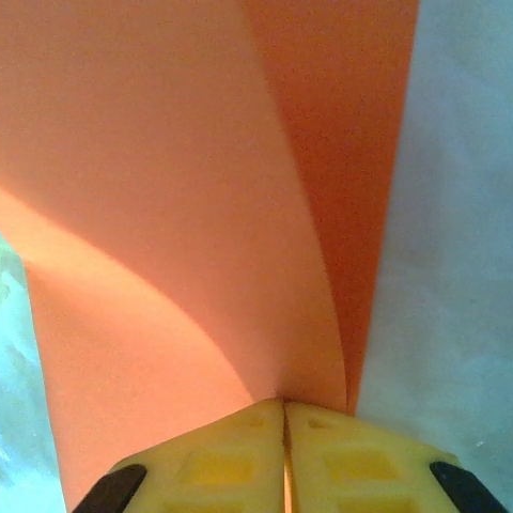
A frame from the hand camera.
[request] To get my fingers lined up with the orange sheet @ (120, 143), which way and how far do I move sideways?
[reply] 3.4 cm to the left
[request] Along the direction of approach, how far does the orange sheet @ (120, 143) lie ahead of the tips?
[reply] 1.4 cm
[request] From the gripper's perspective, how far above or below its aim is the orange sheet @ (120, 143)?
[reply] 5.8 cm up
